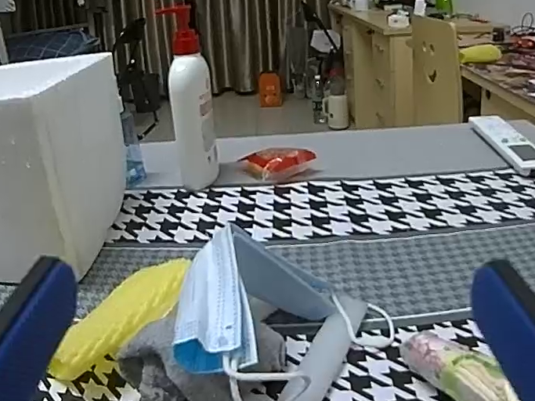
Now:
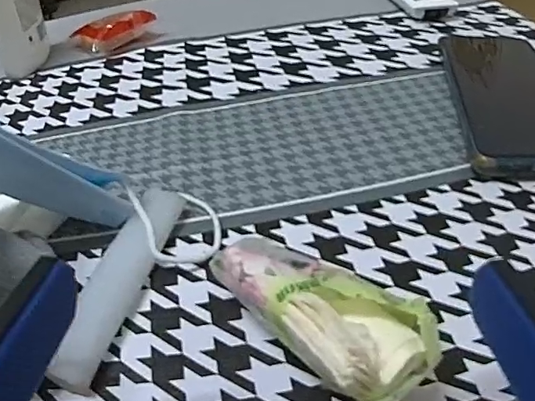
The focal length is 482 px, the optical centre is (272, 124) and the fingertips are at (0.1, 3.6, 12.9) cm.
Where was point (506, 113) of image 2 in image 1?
out of view
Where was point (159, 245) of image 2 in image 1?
[354, 334]
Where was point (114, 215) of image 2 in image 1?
[318, 312]
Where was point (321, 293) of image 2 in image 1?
[478, 361]
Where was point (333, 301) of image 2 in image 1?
[485, 366]
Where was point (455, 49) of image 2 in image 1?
out of view
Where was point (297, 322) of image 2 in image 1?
[466, 377]
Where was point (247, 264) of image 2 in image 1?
[431, 344]
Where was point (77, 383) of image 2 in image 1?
out of view
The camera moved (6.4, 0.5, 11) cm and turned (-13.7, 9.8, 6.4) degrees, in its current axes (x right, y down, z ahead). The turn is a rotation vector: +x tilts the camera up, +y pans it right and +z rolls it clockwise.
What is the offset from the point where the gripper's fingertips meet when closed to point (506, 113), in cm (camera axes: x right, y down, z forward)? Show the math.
Match in image 1: out of view, so can't triangulate
Depth by eye ~ 25.6 cm
Right of the camera ~ 13.6 cm
Down from the camera ~ -0.7 cm
Offset = (right, down, depth) - fingertips = (13.6, -0.7, 25.6) - (0.1, 3.6, 12.9) = (13.5, -4.3, 12.7) cm
Between the fingers? no
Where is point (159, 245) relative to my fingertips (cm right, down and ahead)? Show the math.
Match in image 1: (354, 334)
Lens distortion: too large to triangulate
Depth by eye ~ 21.1 cm
Right of the camera ~ -5.2 cm
Down from the camera ~ 5.5 cm
Offset = (right, down, depth) - fingertips = (-5.2, 5.5, 21.1) - (0.1, 3.6, 12.9) = (-5.3, 1.9, 8.2) cm
Between the fingers? no
